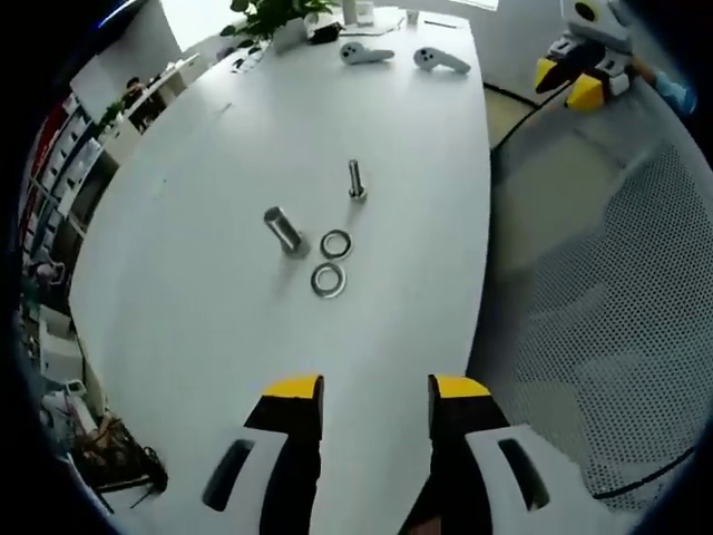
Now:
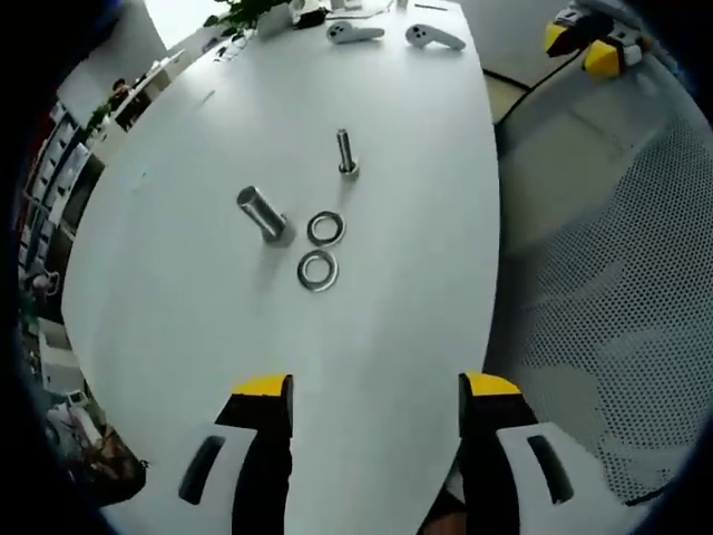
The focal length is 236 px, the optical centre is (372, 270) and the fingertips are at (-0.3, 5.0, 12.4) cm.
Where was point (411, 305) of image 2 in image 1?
[408, 315]
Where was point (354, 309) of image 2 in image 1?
[359, 315]
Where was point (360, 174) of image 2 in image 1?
[368, 198]
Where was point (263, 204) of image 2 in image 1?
[286, 223]
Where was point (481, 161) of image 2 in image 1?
[476, 190]
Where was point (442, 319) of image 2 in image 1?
[433, 329]
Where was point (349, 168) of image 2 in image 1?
[358, 193]
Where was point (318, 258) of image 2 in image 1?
[329, 269]
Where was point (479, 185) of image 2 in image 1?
[472, 213]
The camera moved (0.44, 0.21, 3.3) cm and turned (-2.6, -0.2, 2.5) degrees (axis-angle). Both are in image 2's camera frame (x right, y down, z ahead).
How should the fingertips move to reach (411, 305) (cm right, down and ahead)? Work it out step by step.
In image 1: (408, 315)
Lens distortion: small
Corrected for the turn = (408, 315) rotated by (2.6, 0.2, -2.5) degrees = (410, 302)
Parallax in y = 302 - 305 = -3 px, too small to triangulate
Depth ≈ 18.8 cm
Right of the camera = (x - centre x) * depth / focal length = (411 - 372) * 18.8 / 236 = 3.1 cm
Down from the camera = (y - centre y) * depth / focal length = (305 - 270) * 18.8 / 236 = 2.8 cm
Offset = (right, down, depth) - fingertips = (3.1, 2.8, 18.8) - (-0.3, 5.0, 12.4) = (3.4, -2.2, 6.4) cm
Is that point where the fingertips would close? no
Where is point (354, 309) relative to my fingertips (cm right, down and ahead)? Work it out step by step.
In image 1: (359, 315)
Lens distortion: small
Corrected for the turn = (359, 315) rotated by (2.6, 0.2, -2.5) degrees = (362, 304)
Parallax in x = 362 - 354 = 8 px, too small to triangulate
Depth ≈ 18.9 cm
Right of the camera = (x - centre x) * depth / focal length = (354 - 372) * 18.9 / 236 = -1.4 cm
Down from the camera = (y - centre y) * depth / focal length = (309 - 270) * 18.9 / 236 = 3.1 cm
Offset = (right, down, depth) - fingertips = (-1.4, 3.1, 18.9) - (-0.3, 5.0, 12.4) = (-1.1, -1.9, 6.5) cm
Is that point where the fingertips would close? no
